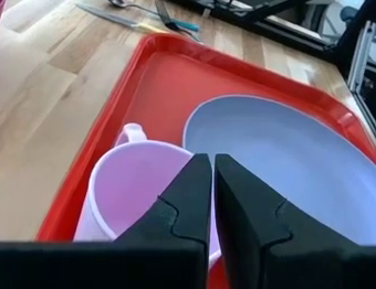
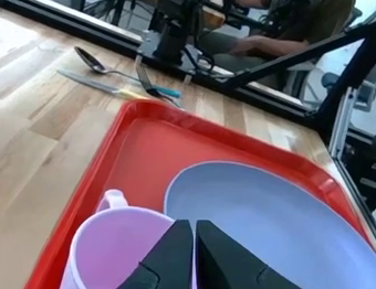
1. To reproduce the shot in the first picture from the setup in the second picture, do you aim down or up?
Down.
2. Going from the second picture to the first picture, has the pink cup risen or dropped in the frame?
Risen.
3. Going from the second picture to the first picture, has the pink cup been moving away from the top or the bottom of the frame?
The bottom.
